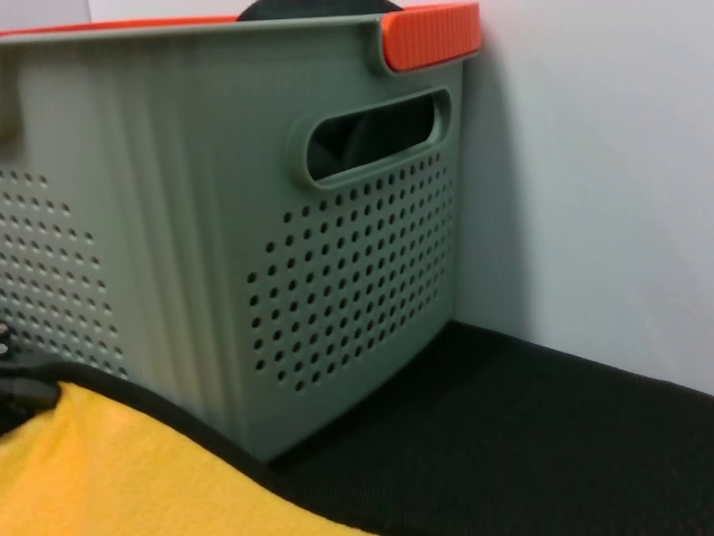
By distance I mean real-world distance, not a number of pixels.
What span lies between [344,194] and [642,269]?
0.608ft

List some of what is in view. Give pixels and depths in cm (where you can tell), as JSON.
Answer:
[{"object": "box", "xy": [222, 222], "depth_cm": 26.8}, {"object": "towel", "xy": [112, 468]}, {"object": "white wall", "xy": [602, 169], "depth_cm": 38.3}]

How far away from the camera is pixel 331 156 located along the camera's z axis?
1.014 feet

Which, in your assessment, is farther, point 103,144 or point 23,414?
point 23,414

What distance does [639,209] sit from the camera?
377mm

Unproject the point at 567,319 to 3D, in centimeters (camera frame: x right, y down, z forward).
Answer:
(12.8, 3.2, 42.9)

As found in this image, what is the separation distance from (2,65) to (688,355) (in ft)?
1.197

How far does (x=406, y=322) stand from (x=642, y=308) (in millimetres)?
136

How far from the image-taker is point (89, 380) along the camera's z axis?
12.05 inches

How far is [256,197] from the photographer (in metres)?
0.275

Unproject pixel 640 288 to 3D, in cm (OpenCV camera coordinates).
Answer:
(15.9, 1.1, 39.1)

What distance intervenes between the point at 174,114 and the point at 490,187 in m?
0.244

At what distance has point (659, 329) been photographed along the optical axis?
39.2cm

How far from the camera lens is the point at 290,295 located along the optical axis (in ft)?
1.006

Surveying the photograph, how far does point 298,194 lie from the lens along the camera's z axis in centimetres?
29.1

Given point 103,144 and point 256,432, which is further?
point 256,432

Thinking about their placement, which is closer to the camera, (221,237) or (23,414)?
(221,237)

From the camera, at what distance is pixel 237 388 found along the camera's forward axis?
0.300 metres
